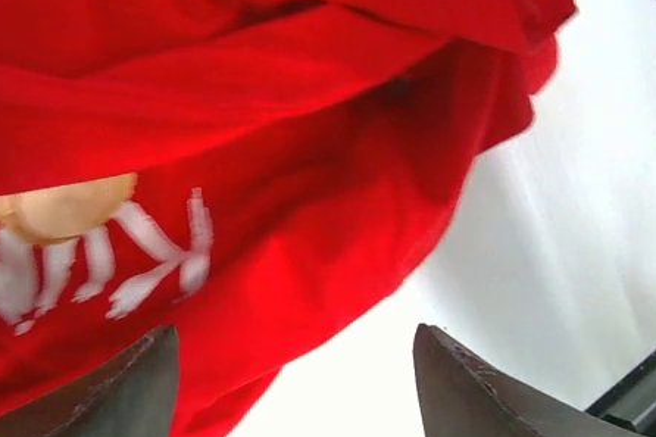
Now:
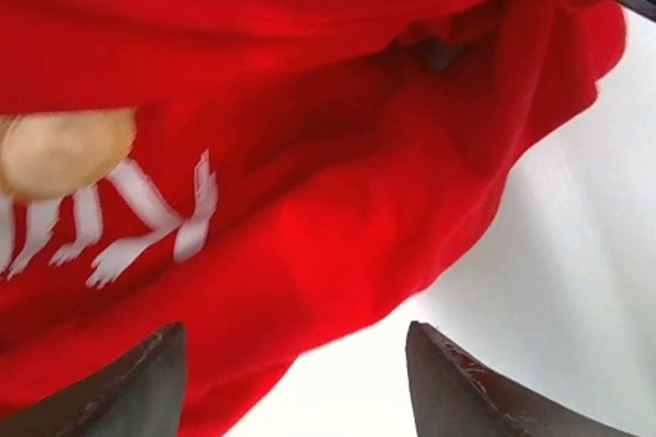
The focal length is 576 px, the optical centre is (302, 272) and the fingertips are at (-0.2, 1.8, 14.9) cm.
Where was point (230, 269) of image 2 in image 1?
[231, 296]
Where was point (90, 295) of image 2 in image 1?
[112, 325]
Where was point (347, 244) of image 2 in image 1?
[329, 265]
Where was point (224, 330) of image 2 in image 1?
[230, 347]
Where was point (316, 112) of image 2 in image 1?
[293, 145]
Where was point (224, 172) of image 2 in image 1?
[216, 206]
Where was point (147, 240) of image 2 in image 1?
[157, 274]
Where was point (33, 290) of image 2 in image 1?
[61, 326]
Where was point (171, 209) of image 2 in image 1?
[172, 244]
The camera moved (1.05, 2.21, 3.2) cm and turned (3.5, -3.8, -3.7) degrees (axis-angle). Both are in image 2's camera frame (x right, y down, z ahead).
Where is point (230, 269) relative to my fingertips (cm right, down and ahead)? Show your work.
Same point in image 1: (231, 296)
Lens distortion: small
Corrected for the turn = (231, 296) rotated by (-3.5, 3.8, 3.7) degrees = (267, 328)
Shift in y = 328 - 269 = 59 px
Pixels from centre = 328 - 272 = 56 px
Depth = (focal length * move down - pixels from centre * move ahead) / shift = (576 * 2.21 - 56 * 3.2) / 59 = (1272.96 - 179.2) / 59 = 1093.76 / 59 = 18.5 cm
Right of the camera = (x - centre x) * depth / focal length = (230 - 302) * 18.5 / 576 = -2.3 cm
Down from the camera = (y - centre y) * depth / focal length = (269 - 272) * 18.5 / 576 = -0.1 cm
Offset = (right, down, depth) - fingertips = (-2.3, -0.1, 18.5) - (-0.2, 1.8, 14.9) = (-2.1, -1.9, 3.6) cm
Would the fingertips close on that exact spot? no
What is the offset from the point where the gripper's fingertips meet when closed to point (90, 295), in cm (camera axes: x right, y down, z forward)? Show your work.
Same point in image 1: (112, 325)
Lens distortion: small
Corrected for the turn = (112, 325) rotated by (-3.5, 3.8, 3.7) degrees = (148, 348)
Shift in x = 148 - 90 = 58 px
Pixels from centre = 148 - 302 = -154 px
Depth = (focal length * move right - pixels from centre * move ahead) / shift = (576 * 1.05 - (-154) * 3.2) / 58 = (604.8 - (-492.8)) / 58 = 1097.6 / 58 = 18.9 cm
Right of the camera = (x - centre x) * depth / focal length = (90 - 302) * 18.9 / 576 = -7.0 cm
Down from the camera = (y - centre y) * depth / focal length = (295 - 272) * 18.9 / 576 = 0.8 cm
Offset = (right, down, depth) - fingertips = (-7.0, 0.8, 18.9) - (-0.2, 1.8, 14.9) = (-6.8, -1.0, 4.0) cm
Would the fingertips close on that exact spot? no
